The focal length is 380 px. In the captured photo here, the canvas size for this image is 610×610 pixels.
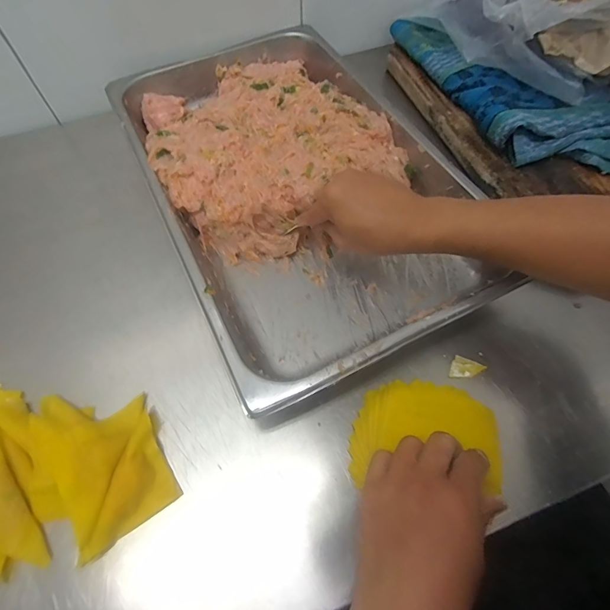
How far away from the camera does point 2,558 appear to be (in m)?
0.30

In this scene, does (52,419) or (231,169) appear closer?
(52,419)

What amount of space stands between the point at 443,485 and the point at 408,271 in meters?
0.25

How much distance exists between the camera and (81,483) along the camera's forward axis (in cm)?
31.8

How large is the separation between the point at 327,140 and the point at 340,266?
0.16 m

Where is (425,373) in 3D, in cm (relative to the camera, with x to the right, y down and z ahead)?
(12.3, 7.0, 39.0)

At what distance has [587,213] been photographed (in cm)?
28.2

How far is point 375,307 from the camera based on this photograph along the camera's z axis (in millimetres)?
418

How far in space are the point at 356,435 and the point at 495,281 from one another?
201 millimetres

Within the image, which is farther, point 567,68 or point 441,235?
point 567,68

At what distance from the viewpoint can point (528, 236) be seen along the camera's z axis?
29.1 centimetres

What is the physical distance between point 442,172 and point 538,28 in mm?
192

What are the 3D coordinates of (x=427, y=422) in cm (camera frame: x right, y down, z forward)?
(10.5, 10.1, 33.1)

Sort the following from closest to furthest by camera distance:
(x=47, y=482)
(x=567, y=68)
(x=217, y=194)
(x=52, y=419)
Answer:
(x=47, y=482)
(x=52, y=419)
(x=217, y=194)
(x=567, y=68)

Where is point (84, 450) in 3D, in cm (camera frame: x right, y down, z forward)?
(-19.1, 12.7, 33.3)

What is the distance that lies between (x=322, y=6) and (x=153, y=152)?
362 mm

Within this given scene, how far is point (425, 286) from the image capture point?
0.43 metres

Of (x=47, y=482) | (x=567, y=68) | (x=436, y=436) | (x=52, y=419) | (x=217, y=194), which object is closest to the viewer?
(x=436, y=436)

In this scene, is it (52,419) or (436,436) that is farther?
(52,419)

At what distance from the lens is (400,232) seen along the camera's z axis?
1.101 feet

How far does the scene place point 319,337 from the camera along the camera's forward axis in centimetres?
40.5

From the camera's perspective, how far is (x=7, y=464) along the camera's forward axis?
0.33 metres

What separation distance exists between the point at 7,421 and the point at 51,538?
0.11m
